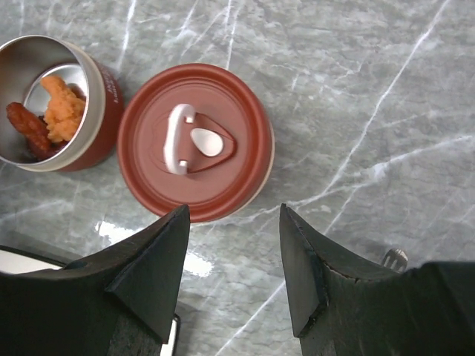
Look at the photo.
Input: Before grasping the food at (x=63, y=115), should you move the gripper right?
Options: Yes | No
Output: No
Input: Left/right offset of the red lid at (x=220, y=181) with respect to the end effector?
Output: left 0.01 m
Input: How far must the jaws travel forward to reach the level of the red lid?
Options: 0.05 m | 0.02 m | 0.09 m
Output: 0.05 m
Input: Robot, how far forward along the gripper's axis is the food at (x=63, y=115) from your fingertips?
Options: 0.21 m | 0.11 m
Output: 0.11 m
